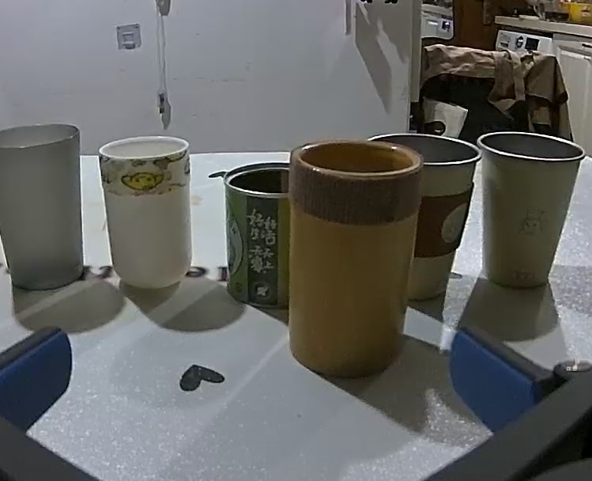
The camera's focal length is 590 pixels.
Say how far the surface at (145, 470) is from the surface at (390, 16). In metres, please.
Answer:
The distance from the surface at (145, 470) to the surface at (390, 16) is 1.22 m.
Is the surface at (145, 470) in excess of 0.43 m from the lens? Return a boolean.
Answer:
False
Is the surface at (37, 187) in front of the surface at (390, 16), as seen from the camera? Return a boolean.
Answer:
True
